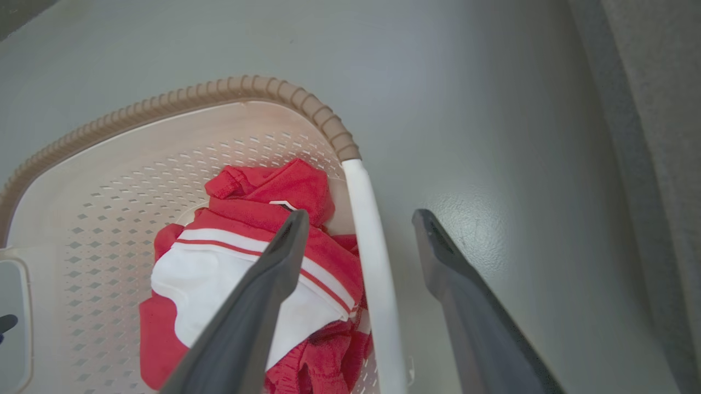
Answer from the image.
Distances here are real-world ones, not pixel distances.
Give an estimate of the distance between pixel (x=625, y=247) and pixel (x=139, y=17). about 607 mm
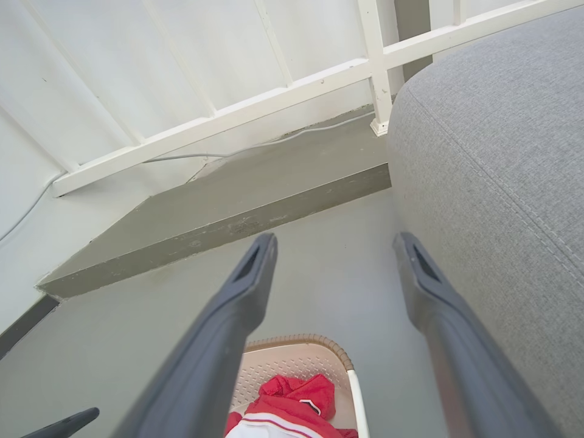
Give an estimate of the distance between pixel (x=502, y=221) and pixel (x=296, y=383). about 335 mm
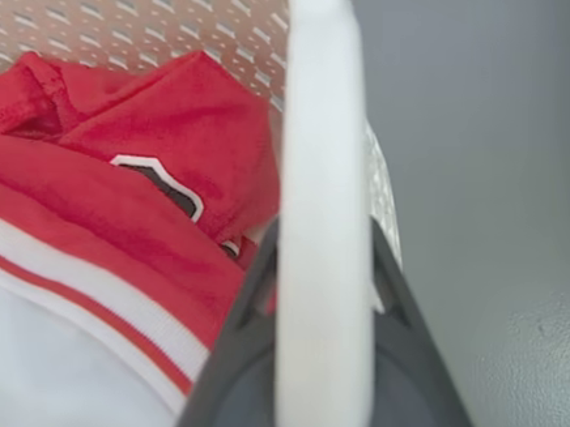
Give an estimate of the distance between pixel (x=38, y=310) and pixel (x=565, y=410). about 296 mm
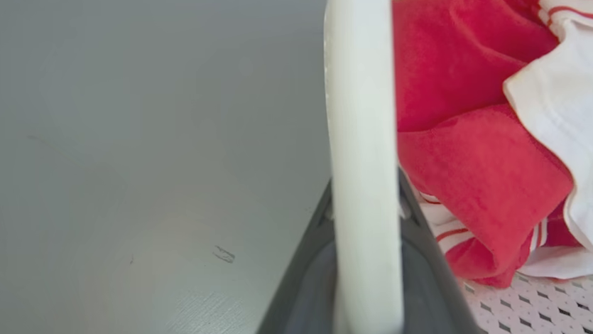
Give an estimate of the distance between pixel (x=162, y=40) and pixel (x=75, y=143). about 125 mm
